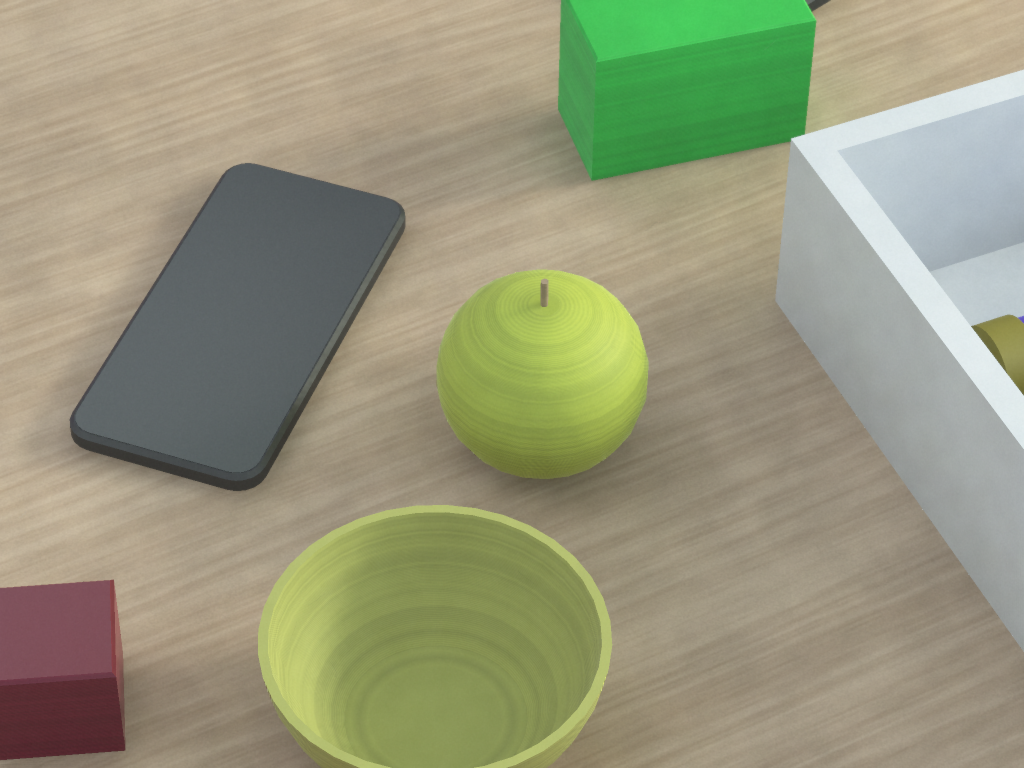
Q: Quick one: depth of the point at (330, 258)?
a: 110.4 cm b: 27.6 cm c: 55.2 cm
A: a
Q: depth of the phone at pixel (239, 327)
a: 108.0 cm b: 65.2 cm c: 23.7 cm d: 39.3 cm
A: a
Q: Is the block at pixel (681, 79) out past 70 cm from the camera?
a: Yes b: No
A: a
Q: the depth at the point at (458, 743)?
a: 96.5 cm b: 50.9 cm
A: a
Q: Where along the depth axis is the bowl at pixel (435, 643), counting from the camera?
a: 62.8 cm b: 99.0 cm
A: b
